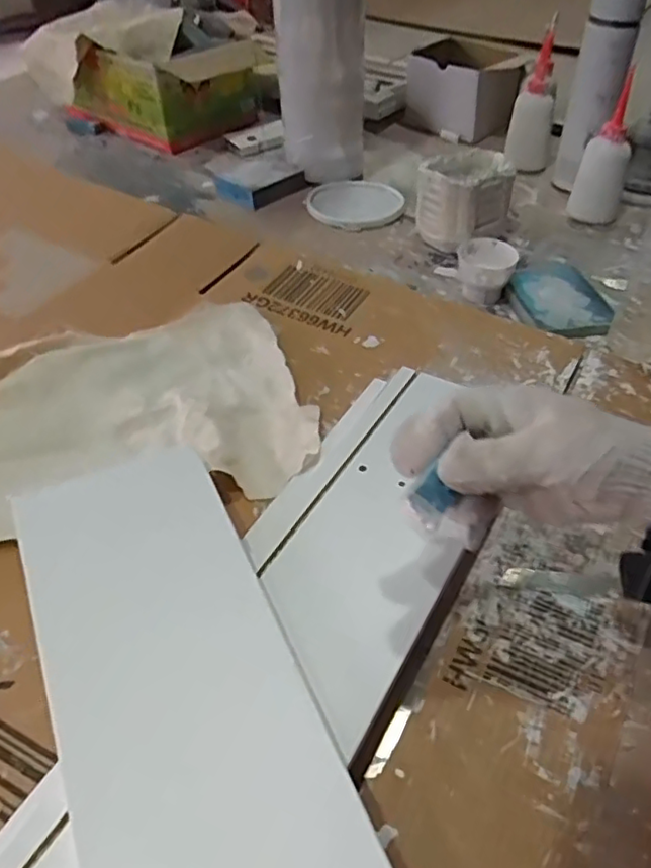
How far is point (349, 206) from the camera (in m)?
0.82
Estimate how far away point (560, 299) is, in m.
0.69
